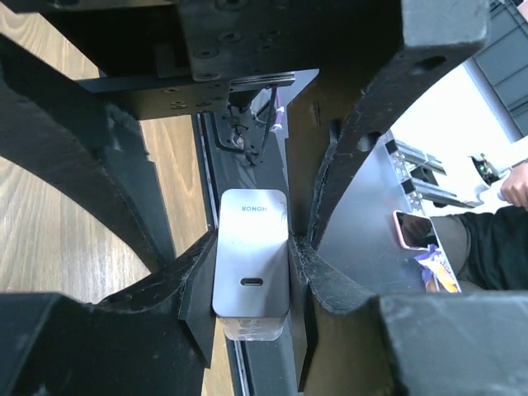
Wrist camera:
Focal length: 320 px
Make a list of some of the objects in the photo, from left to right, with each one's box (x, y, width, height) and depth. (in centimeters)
- pink smartphone: [393, 210, 46, 41], 65.7 cm
- purple snack bag: [415, 244, 45, 49], 61.7 cm

